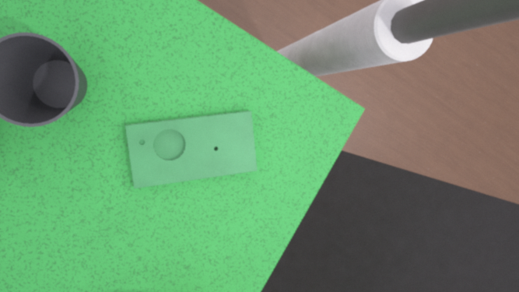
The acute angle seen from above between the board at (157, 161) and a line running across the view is 5 deg.
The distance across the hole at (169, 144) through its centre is 3.9 centimetres.
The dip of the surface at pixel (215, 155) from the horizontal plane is 0 deg.
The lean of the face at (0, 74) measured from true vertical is 10 deg.
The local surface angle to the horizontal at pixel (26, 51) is 80 deg.
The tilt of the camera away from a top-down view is 16 deg.
